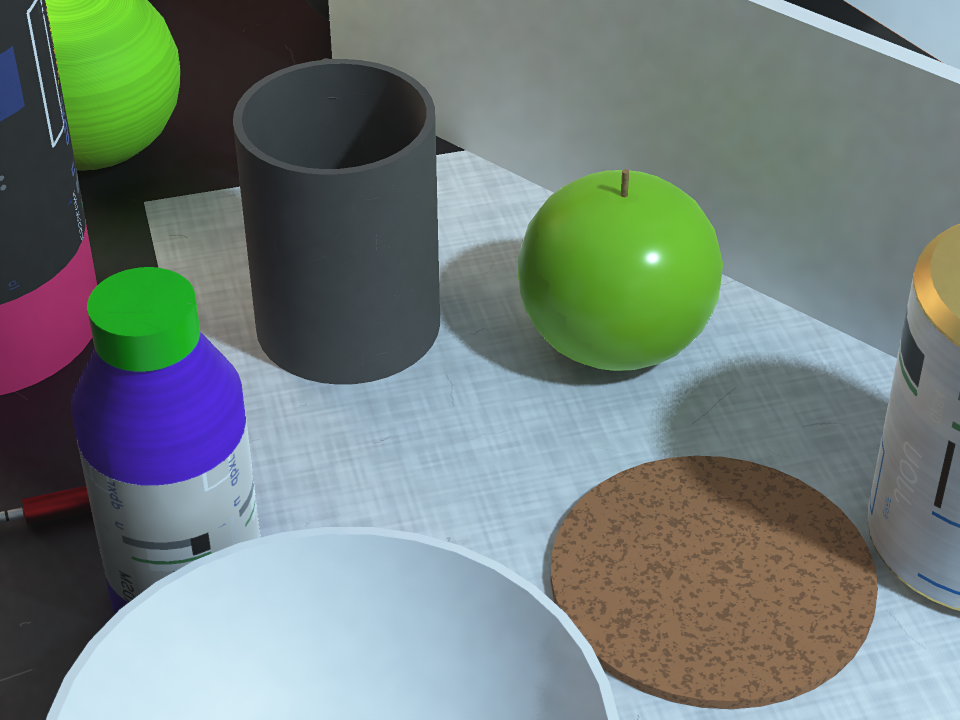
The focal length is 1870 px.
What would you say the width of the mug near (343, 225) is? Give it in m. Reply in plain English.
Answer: Roughly 0.067 metres.
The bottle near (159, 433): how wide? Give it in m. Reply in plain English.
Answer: Best guess: 0.049 metres.
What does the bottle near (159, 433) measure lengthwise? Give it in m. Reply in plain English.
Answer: 0.091 metres, roughly.
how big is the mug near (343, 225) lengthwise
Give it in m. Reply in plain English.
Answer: I make the mug near (343, 225) about 0.115 metres.
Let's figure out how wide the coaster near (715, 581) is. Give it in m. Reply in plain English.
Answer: Best guess: 0.104 metres.
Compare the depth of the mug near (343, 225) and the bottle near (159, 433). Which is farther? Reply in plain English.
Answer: The mug.
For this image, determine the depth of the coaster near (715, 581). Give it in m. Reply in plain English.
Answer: It's about 0.597 metres away.
